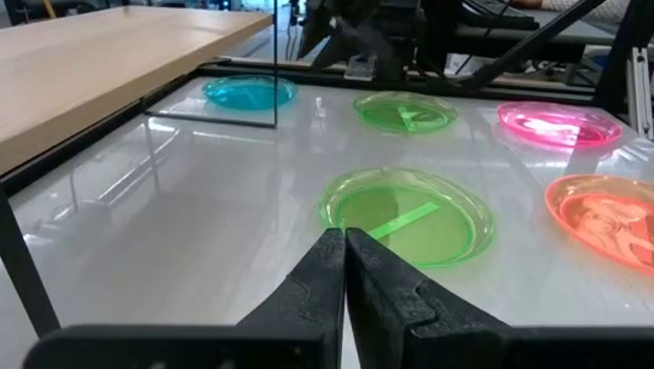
Prompt: Work out how far the spot at <3, 272> is from the camera's viewpoint. (Unit: centimeters) No need to be exact. Leave out the unit.
Response: 29

Prompt: Can you tell how far the spot at <117, 294> is from the camera (centimeters)? No need to be exact. Leave out the unit.
Response: 28

Prompt: Let me know the depth of the spot at <64, 116>. (Unit: centimeters) No need to be exact. Leave out the unit.
Response: 18

